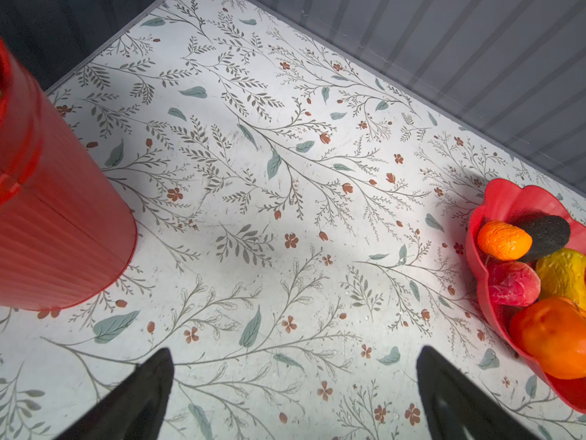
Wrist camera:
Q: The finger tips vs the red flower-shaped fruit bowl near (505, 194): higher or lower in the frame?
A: lower
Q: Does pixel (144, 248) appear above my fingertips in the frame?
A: yes
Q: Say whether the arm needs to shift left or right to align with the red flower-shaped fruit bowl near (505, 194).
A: right
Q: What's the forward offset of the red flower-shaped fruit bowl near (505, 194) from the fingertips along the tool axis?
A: 10 inches
